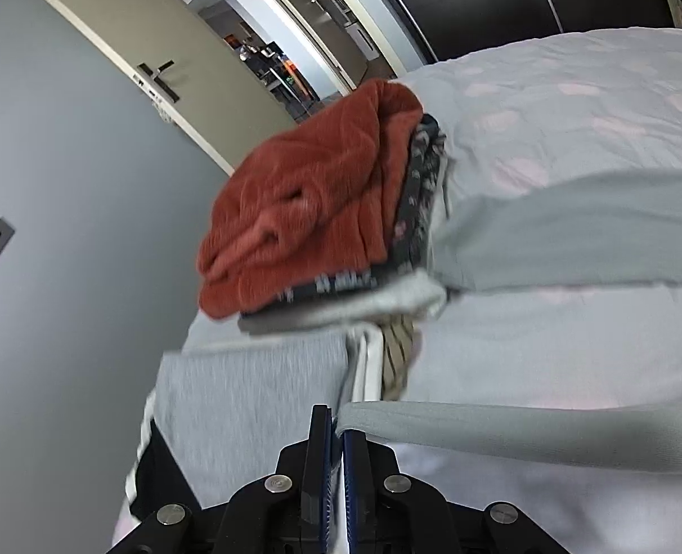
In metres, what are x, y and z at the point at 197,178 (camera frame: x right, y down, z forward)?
(-0.609, -0.442, 1.367)

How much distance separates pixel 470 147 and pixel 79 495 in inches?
55.84

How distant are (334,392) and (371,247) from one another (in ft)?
0.403

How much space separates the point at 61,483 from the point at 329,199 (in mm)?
1232

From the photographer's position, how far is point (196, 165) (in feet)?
4.484

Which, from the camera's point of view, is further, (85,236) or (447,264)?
(85,236)

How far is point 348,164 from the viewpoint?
306 millimetres

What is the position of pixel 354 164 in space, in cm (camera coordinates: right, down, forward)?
(1.3, -10.4, 30.8)

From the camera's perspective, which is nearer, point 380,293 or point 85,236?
point 380,293

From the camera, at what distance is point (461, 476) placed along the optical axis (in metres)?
0.198

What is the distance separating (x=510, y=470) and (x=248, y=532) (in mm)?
198

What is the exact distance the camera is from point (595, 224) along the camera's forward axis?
0.256m

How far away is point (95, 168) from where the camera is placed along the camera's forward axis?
0.990 meters

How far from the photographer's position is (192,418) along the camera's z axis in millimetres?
292

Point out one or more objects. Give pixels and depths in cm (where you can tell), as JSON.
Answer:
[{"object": "pale grey-green garment", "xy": [531, 439]}, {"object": "spotted bedsheet", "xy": [587, 102], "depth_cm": 36.0}, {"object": "rust-red sweater", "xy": [312, 203], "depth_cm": 28.2}]

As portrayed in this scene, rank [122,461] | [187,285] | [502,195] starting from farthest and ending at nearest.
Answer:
[187,285] → [122,461] → [502,195]

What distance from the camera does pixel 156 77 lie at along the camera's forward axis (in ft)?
3.812

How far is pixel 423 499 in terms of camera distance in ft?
0.212
